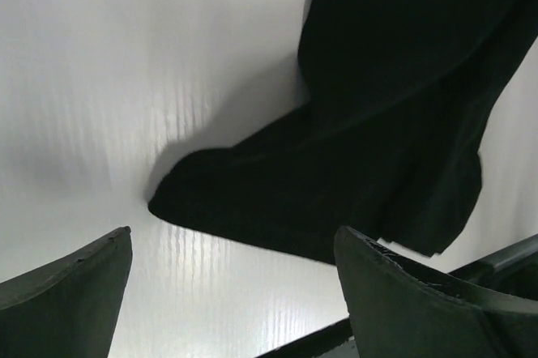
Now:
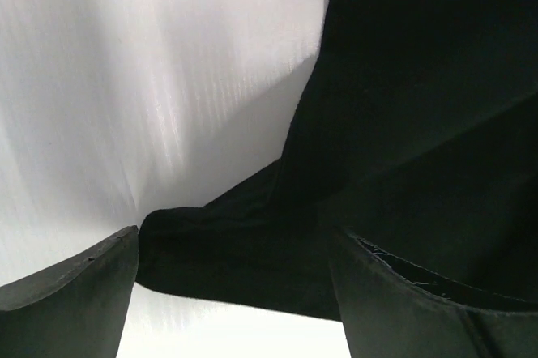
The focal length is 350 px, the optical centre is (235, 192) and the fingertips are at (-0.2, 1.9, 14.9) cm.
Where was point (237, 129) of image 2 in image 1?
[248, 94]
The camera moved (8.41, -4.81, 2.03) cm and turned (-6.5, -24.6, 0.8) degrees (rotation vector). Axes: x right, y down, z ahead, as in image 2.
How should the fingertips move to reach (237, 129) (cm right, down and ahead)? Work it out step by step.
Match in image 1: (248, 94)
Lens distortion: small
Corrected for the turn = (248, 94) rotated by (6.5, 24.6, -0.8) degrees = (414, 33)
Parallax in x = 414 − 237 = 177 px
Pixels from centre = 414 − 235 = 179 px
Depth = (focal length × move right − pixels from centre × move ahead) / parallax = (350 × 8.41 − 179 × 2.03) / 177 = (2943.5 − 363.37) / 177 = 2580.13 / 177 = 14.6 cm
Right of the camera = (x − centre x) × depth / focal length = (237 − 235) × 14.6 / 350 = 0.1 cm
Down from the camera = (y − centre y) × depth / focal length = (129 − 192) × 14.6 / 350 = -2.6 cm
Offset = (right, down, depth) − fingertips = (0.1, -2.6, 14.6) − (-0.2, 1.9, 14.9) = (0.3, -4.5, -0.3) cm
Between the fingers? no
